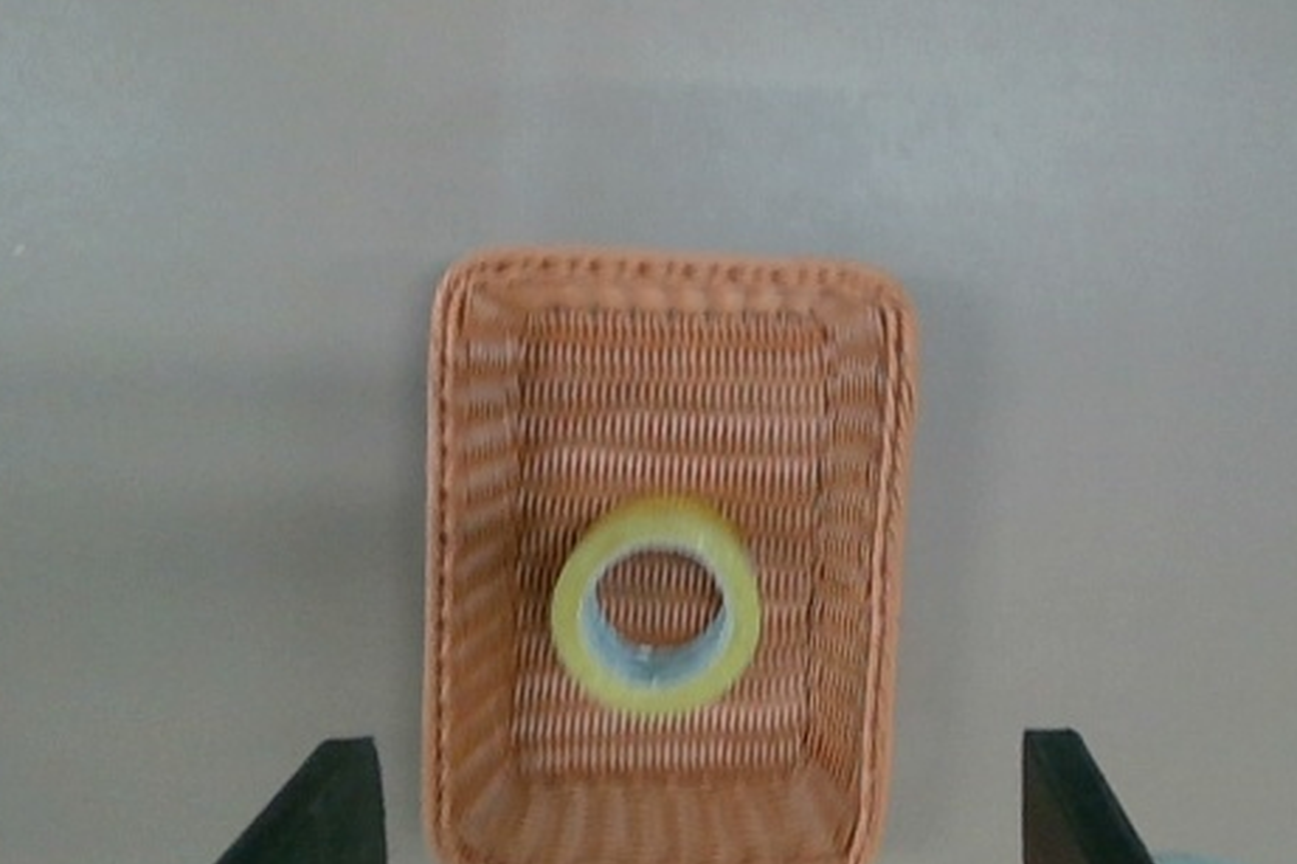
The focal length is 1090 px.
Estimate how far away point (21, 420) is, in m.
0.593
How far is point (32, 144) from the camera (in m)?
0.579
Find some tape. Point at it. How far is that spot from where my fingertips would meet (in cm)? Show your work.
Where the fingertips would meet: at (703, 752), depth ≈ 16.4 cm
Tape: at (634, 676), depth ≈ 59.7 cm
Forward = object depth - fingertip depth = 59.7 - 16.4 = 43.3 cm
Right of the fingertips ≈ -6.6 cm
Down from the fingertips ≈ 11.6 cm
Total distance = √(forward² + right² + down²) = √(43.3² + (-6.6)² + 11.6²) = 45.3 cm
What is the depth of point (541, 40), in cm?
58.5
